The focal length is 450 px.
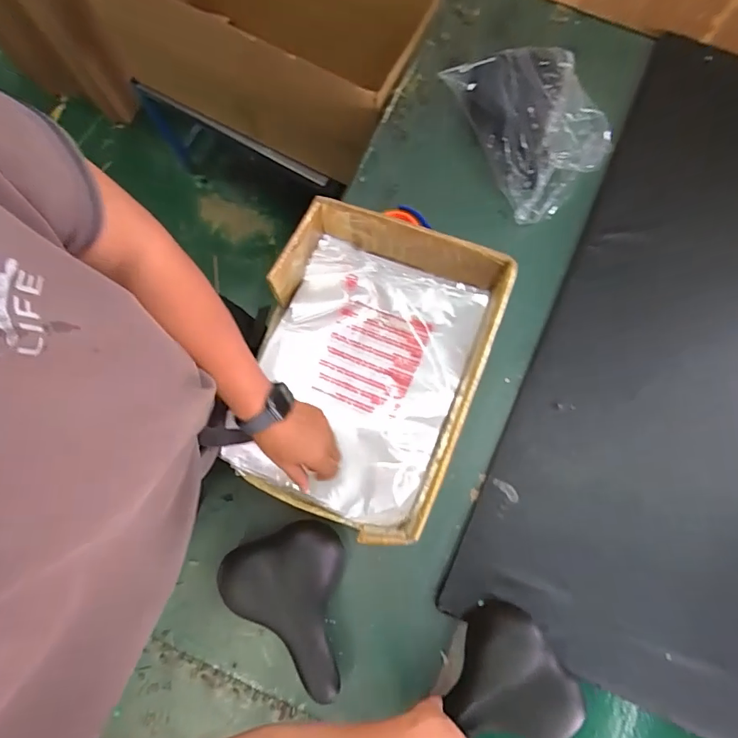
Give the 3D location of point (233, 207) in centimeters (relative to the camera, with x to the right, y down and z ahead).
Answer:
(-47.4, -56.7, 163.1)

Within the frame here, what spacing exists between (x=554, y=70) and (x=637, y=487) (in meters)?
0.747

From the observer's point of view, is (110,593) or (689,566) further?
(689,566)

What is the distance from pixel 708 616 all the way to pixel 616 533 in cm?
15.9

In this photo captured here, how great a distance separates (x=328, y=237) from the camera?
0.718m

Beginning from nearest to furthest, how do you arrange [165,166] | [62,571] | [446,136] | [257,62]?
[62,571] < [446,136] < [257,62] < [165,166]

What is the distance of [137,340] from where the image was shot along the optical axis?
33.4 centimetres

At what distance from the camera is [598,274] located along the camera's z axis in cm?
82.1

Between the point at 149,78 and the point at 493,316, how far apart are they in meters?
1.301

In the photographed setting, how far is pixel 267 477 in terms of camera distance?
68.4 centimetres

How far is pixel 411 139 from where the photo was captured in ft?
3.016

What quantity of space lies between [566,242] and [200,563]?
0.868 metres

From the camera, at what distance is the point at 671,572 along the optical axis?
0.660 metres

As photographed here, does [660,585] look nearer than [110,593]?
No

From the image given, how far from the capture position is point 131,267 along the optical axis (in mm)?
396

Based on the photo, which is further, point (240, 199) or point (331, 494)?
point (240, 199)

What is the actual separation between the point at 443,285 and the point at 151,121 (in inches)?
51.22

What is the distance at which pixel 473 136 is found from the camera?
2.894 ft

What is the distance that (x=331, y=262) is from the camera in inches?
28.49

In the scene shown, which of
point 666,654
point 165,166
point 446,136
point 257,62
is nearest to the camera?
point 666,654

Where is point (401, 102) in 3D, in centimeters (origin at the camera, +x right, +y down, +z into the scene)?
(6.7, -53.2, 91.6)

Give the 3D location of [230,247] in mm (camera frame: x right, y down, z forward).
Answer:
(-478, -421, 1610)

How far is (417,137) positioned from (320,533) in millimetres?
773
